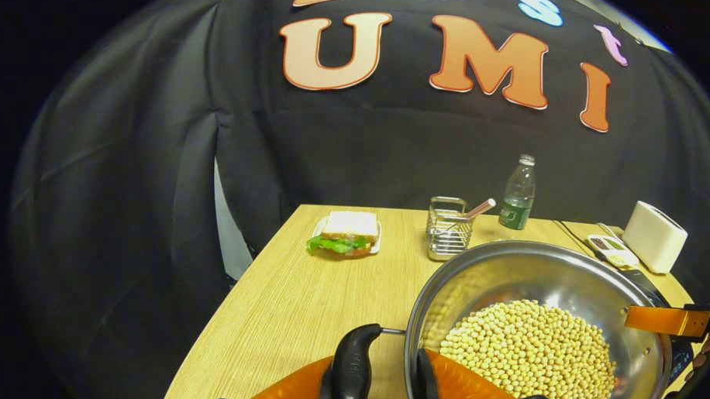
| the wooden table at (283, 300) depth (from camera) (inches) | 13 |
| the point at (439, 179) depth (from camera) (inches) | 28 |
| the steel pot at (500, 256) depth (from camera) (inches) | 8 |
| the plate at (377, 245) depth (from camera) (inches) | 19 |
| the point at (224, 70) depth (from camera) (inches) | 23 |
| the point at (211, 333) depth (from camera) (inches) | 10 |
